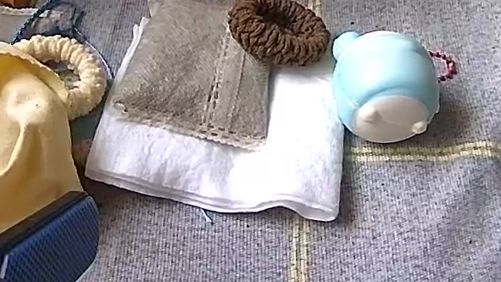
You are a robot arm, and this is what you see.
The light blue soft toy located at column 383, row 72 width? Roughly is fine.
About 4 cm.
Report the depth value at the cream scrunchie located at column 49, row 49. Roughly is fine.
About 26 cm.
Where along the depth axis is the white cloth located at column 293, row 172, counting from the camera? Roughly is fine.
About 26 cm.
